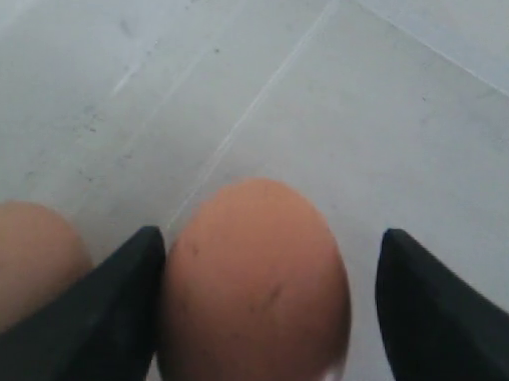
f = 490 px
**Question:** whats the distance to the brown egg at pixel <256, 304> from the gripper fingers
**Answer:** 1.1 in.

